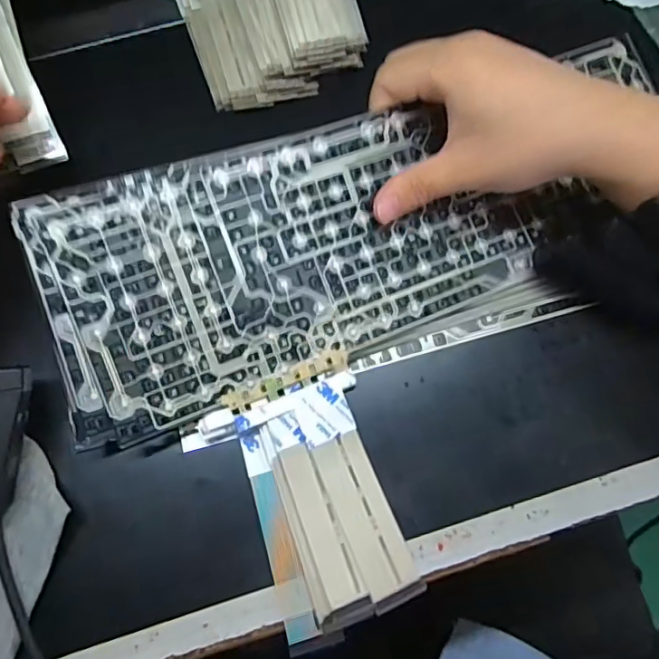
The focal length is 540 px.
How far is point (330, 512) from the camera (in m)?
0.267
